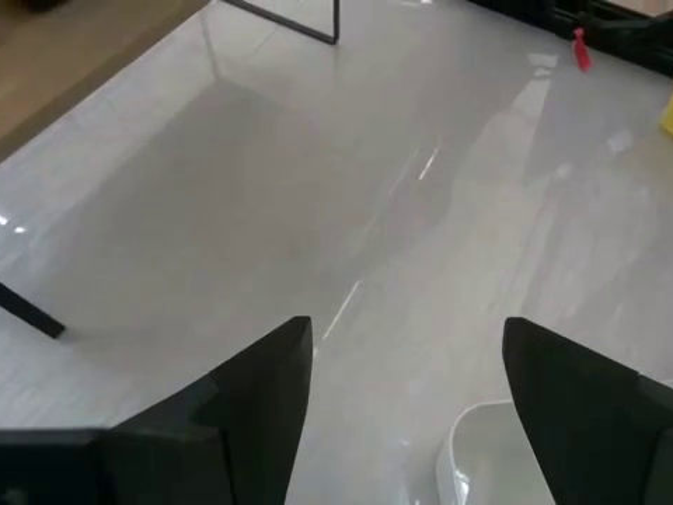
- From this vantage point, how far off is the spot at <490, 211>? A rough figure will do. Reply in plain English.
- The depth of the spot at <490, 211> is 16 in.
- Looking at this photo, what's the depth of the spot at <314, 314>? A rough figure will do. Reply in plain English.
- The spot at <314, 314> sits 14 in from the camera.
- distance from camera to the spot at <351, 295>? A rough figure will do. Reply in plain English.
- The distance between the camera and the spot at <351, 295> comes out to 15 in.
